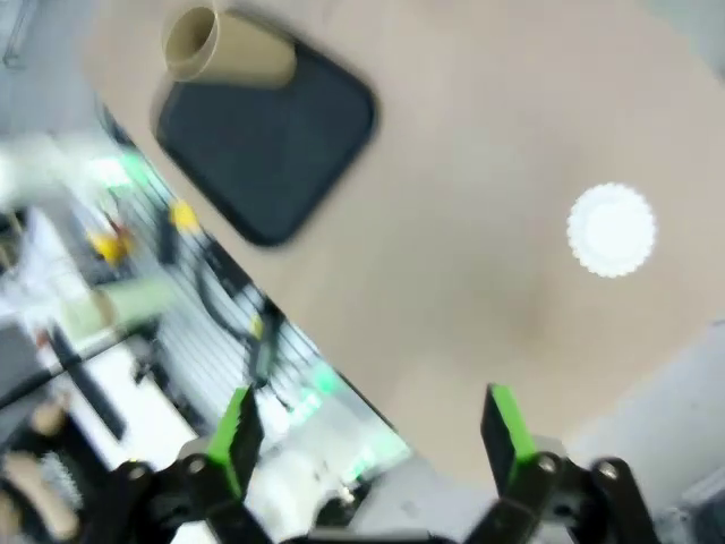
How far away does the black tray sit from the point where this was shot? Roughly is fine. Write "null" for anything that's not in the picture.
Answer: 49 cm.
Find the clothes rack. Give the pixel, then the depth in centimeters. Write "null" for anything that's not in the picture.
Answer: null
